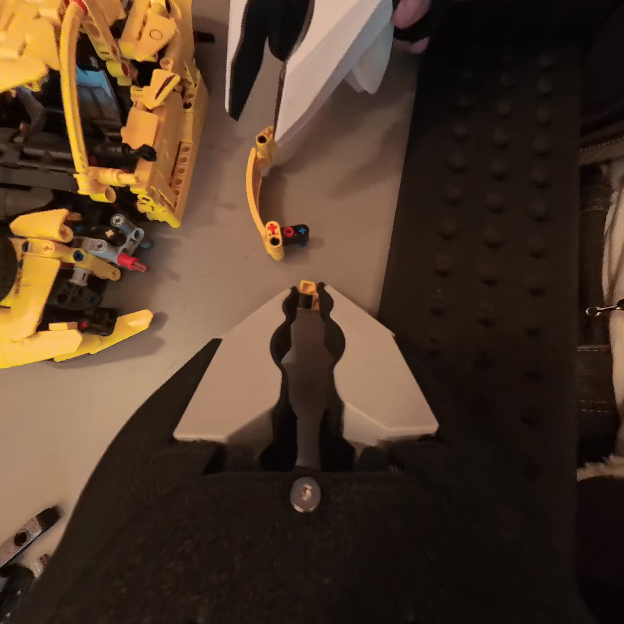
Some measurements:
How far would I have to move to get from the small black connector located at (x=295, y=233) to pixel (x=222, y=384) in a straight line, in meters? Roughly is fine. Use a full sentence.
Going straight from the small black connector located at (x=295, y=233) to pixel (x=222, y=384) covers 0.10 m.
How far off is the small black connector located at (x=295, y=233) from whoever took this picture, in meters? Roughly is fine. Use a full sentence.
From the lens, the small black connector located at (x=295, y=233) is about 0.15 m away.
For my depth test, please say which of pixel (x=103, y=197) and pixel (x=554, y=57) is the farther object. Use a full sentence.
Comparing pixel (x=554, y=57) and pixel (x=103, y=197), the more distant object is pixel (x=554, y=57).
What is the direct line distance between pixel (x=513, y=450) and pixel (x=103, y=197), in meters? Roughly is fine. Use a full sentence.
In the real scene, pixel (x=513, y=450) and pixel (x=103, y=197) are separated by 0.23 m, point to point.
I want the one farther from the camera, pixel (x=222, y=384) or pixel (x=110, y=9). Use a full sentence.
In terms of distance to the camera, between pixel (x=222, y=384) and pixel (x=110, y=9) the larger belongs to pixel (x=110, y=9).
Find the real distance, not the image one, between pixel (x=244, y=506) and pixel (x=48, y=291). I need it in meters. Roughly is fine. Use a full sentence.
In the real scene, pixel (x=244, y=506) and pixel (x=48, y=291) are separated by 0.13 m, point to point.
